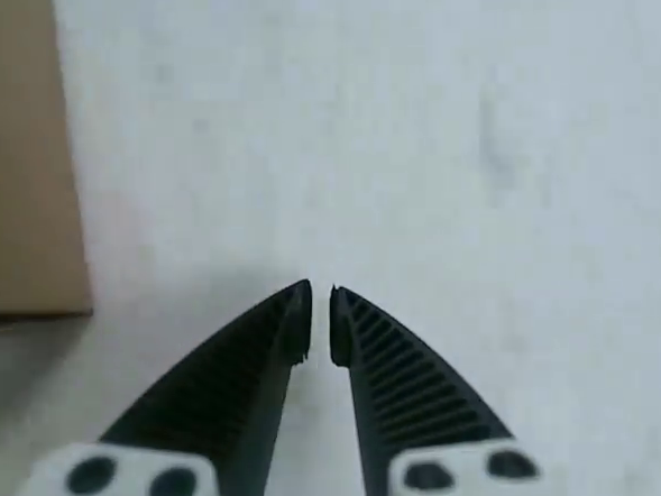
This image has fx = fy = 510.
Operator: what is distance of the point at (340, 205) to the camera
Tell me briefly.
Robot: 18.6 centimetres, roughly.
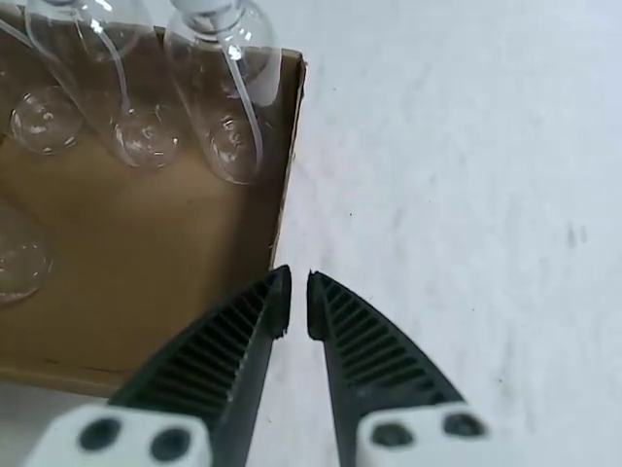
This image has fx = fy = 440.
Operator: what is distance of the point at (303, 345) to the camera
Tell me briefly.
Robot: 21.0 centimetres, roughly.
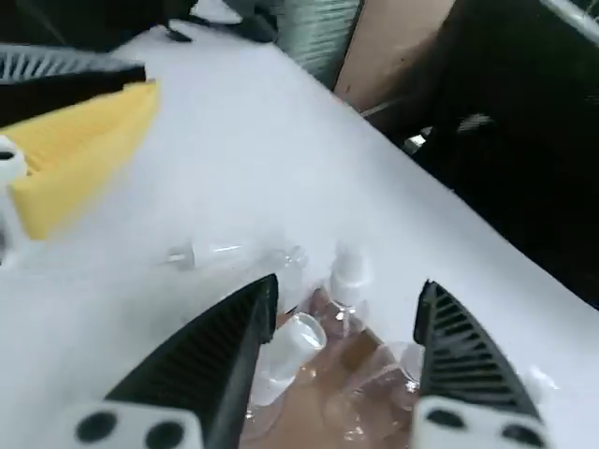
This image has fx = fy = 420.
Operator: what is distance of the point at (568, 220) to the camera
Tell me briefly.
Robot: 47.8 centimetres, roughly.
